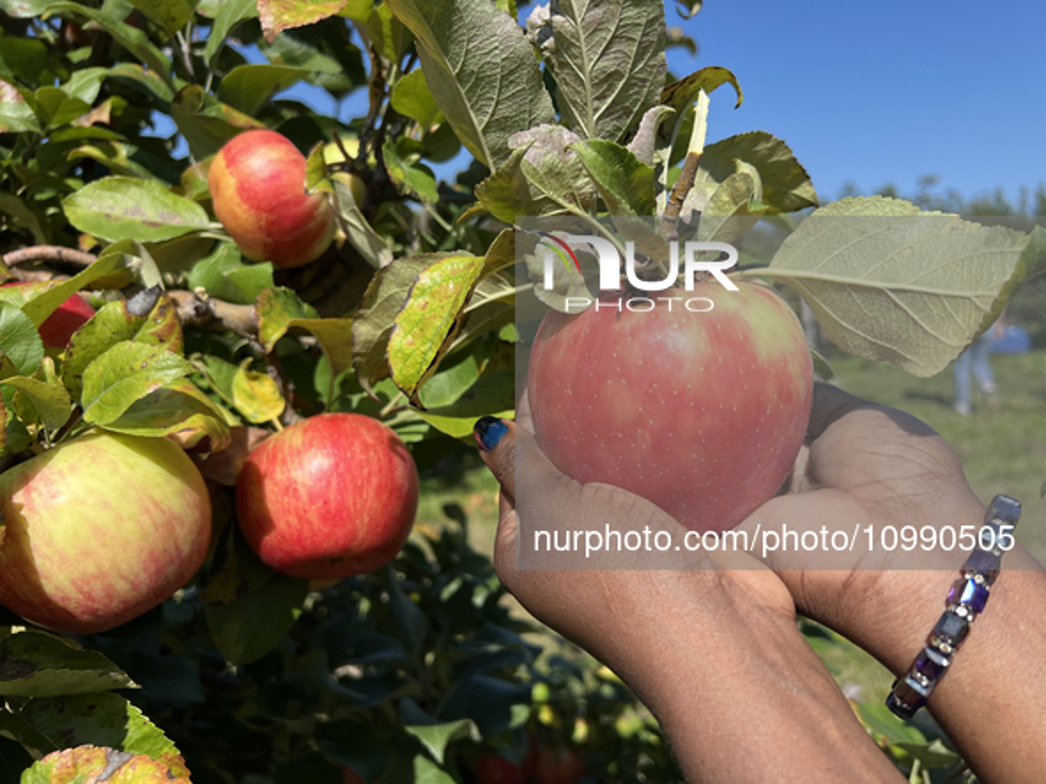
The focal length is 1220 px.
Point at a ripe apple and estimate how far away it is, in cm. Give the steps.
Position in the image: (676, 399)
Opposite edges: (528, 388), (807, 409)
Size in pixels = √((807 − 528)² + (409 − 388)²) = 280 px
Real size ≈ 8.5 cm
Depth = focal length × real size / size in pixels = 1220 × 8.5 / 280 = 37.0 cm
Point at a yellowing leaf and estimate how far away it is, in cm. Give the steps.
Position in the image: (430, 319)
Opposite edges: (399, 386), (461, 255)
Size in pixels = √((461 − 399)² + (386 − 255)²) = 145 px
Real size ≈ 4.2 cm
Depth = focal length × real size / size in pixels = 1220 × 4.2 / 145 = 35.3 cm
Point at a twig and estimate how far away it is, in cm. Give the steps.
Position in the image: (687, 172)
Opposite edges: (668, 241), (707, 94)
Size in pixels = √((707 − 668)² + (241 − 94)²) = 152 px
Real size ≈ 4.3 cm
Depth = focal length × real size / size in pixels = 1220 × 4.3 / 152 = 34.5 cm
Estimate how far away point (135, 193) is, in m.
0.481
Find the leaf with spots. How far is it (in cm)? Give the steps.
Position in the image: (905, 278)
Opposite edges: (760, 271), (1043, 271)
Size in pixels = 1043 − 760 = 283 px
Real size ≈ 8.1 cm
Depth = focal length × real size / size in pixels = 1220 × 8.1 / 283 = 34.9 cm
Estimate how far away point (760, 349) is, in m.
0.364
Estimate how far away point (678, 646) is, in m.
0.366
